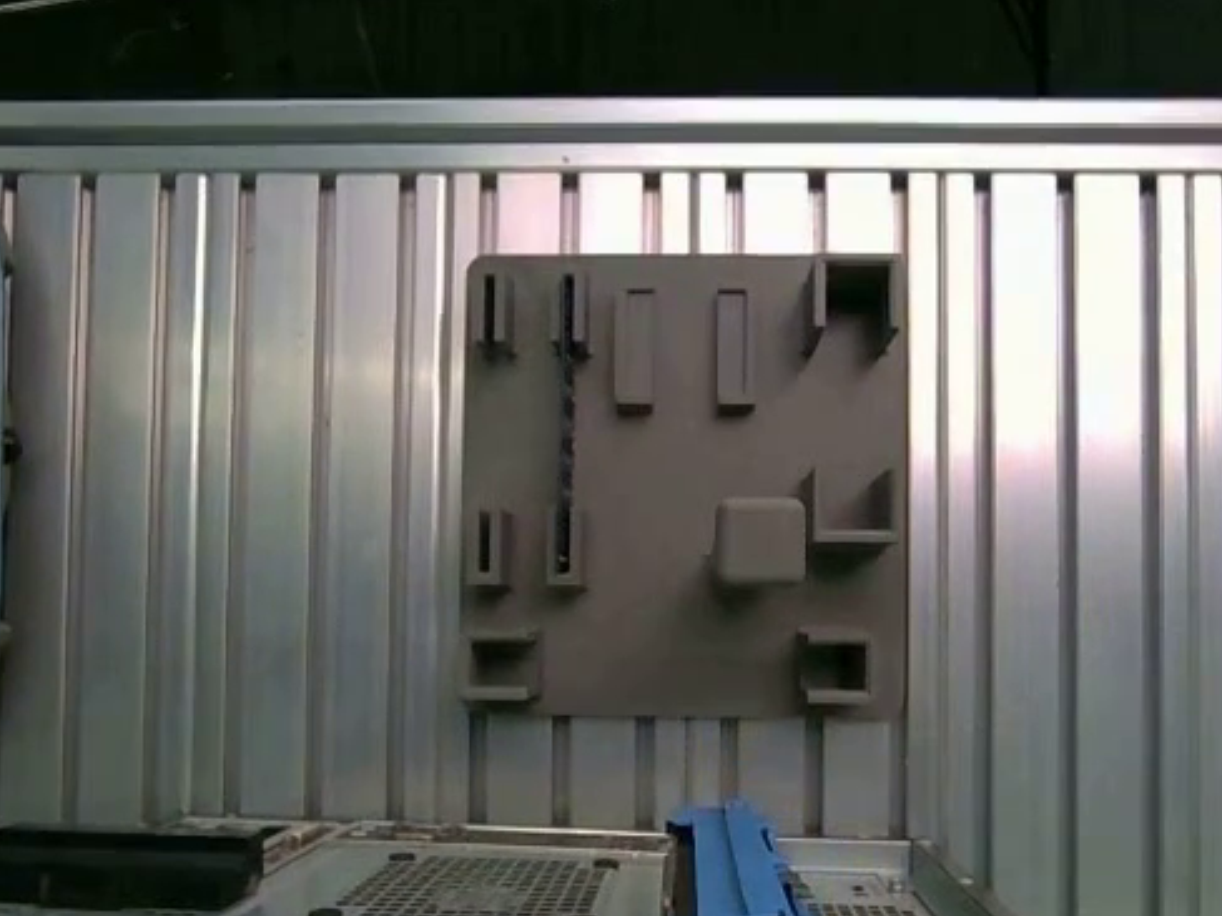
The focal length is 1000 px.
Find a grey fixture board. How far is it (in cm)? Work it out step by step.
Location: (686, 508)
Endpoints: (685, 257), (685, 713)
Apparent size = 713 − 257 = 456 px
Physical size ≈ 21.2 cm
Depth = focal length × physical size / apparent size = 1000 × 21.2 / 456 = 46.5 cm
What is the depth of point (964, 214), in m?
0.471
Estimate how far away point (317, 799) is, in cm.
46.8
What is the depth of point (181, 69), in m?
1.305
